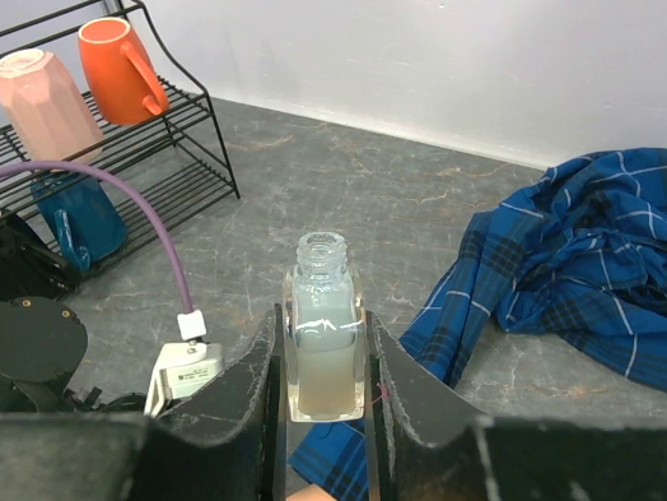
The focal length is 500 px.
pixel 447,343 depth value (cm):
47.0
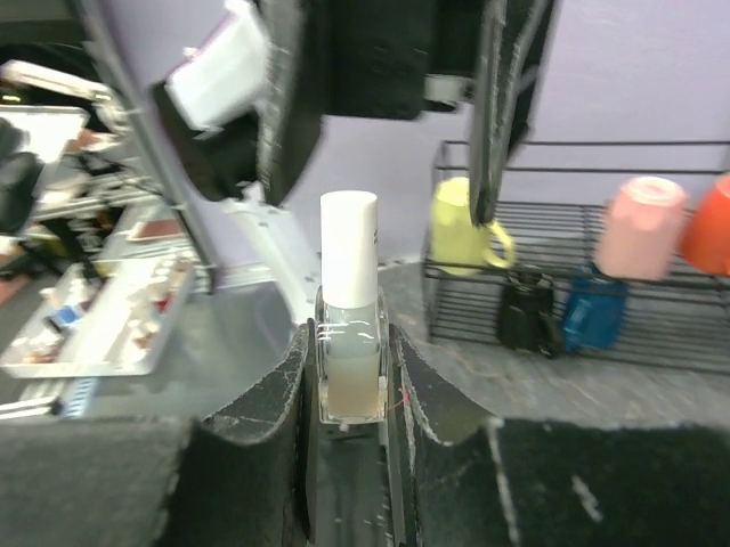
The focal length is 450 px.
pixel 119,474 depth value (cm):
3.3
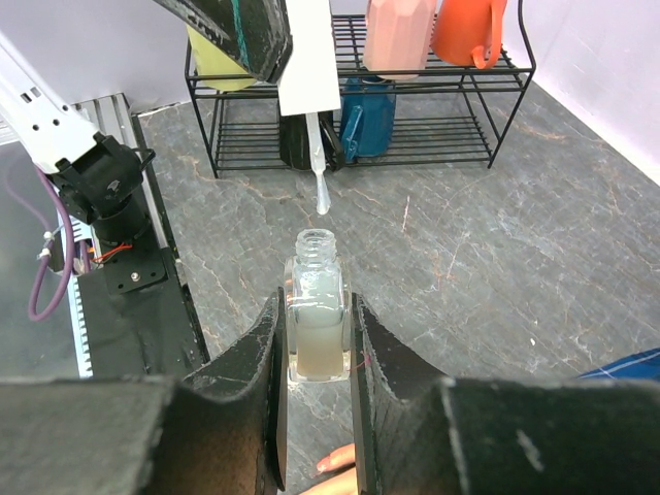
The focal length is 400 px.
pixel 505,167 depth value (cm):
63.2
